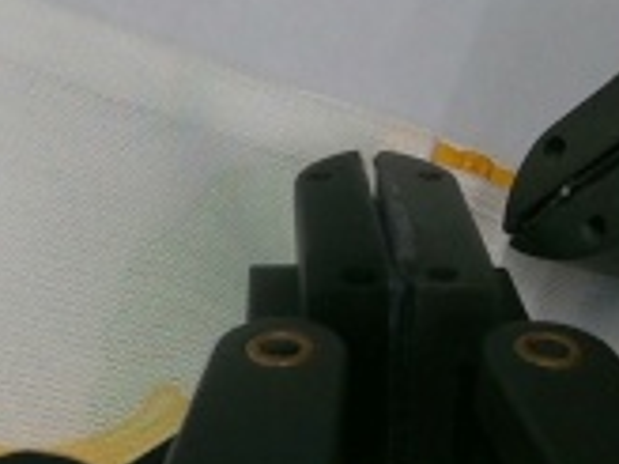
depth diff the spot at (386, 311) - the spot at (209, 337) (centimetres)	-3
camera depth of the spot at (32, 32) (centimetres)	13
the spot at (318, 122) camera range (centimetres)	12
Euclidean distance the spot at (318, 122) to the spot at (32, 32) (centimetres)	5
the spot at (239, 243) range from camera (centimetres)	11
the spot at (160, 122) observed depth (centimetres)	12
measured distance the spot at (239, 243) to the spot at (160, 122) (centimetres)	2
